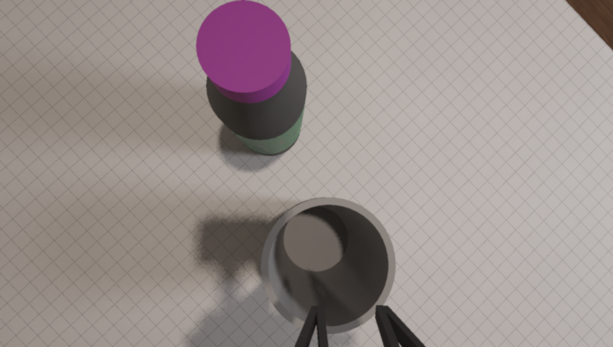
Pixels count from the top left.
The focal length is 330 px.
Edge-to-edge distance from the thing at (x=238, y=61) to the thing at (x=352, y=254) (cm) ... 3
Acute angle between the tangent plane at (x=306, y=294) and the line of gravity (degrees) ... 4
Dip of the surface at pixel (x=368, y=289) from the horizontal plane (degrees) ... 88
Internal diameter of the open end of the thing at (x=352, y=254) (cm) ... 5
